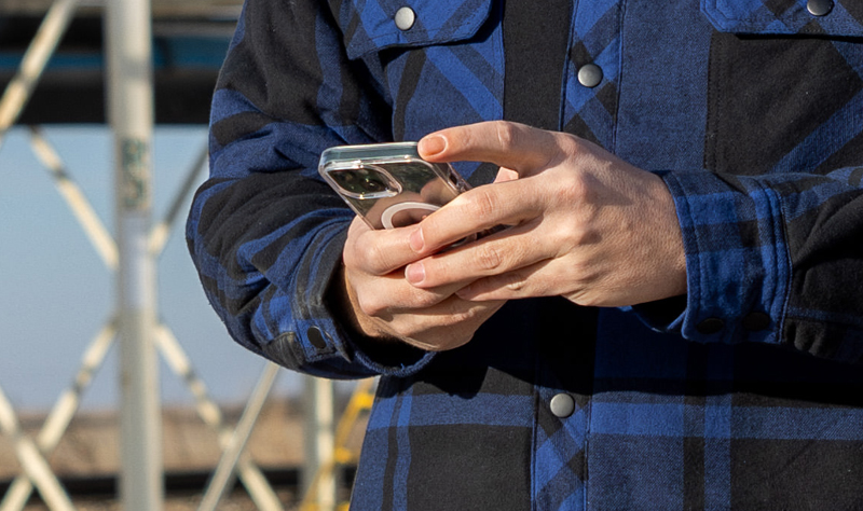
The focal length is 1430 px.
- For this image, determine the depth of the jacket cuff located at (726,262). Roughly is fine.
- 0.85 metres
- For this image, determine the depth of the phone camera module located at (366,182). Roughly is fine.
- 0.84 metres
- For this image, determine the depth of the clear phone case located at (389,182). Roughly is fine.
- 0.83 metres
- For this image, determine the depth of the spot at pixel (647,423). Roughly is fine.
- 0.95 metres
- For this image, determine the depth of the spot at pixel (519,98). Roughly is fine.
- 1.01 metres
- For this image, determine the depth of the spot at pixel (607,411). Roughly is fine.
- 0.96 metres
